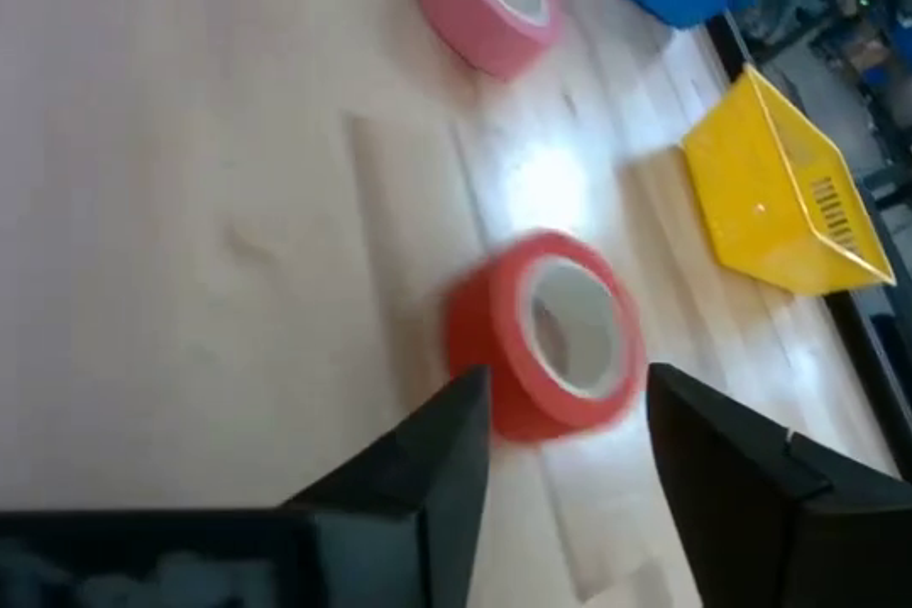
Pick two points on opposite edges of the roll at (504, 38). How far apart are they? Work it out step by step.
Real size ~ 4.5 cm
Edge pixels: (444, 38), (554, 38)
Size in the image = 554 - 444 = 110 px
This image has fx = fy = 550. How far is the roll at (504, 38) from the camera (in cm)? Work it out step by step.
Depth = focal length * real size / size in the image = 550 * 4.5 / 110 = 22.5 cm
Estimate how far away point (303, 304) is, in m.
0.135
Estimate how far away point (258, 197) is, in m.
0.138
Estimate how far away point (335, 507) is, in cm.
5.7
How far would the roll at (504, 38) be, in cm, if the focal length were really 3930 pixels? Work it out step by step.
Depth = focal length * real size / size in the image = 3930 * 4.5 / 110 = 160.8 cm
